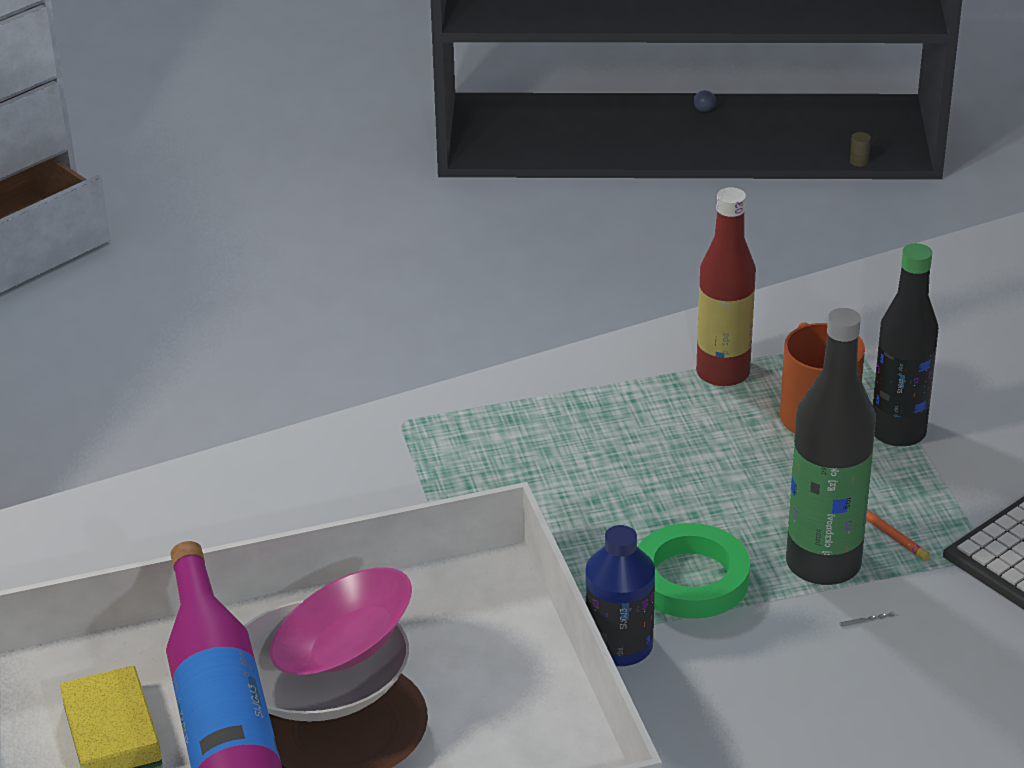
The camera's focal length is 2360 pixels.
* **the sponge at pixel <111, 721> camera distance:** 7.1 ft
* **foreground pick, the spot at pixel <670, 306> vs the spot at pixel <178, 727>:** The spot at pixel <178, 727>
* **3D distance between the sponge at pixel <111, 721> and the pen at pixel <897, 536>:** 2.6 ft
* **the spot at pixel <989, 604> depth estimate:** 7.6 ft
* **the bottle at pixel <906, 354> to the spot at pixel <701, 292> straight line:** 0.8 ft
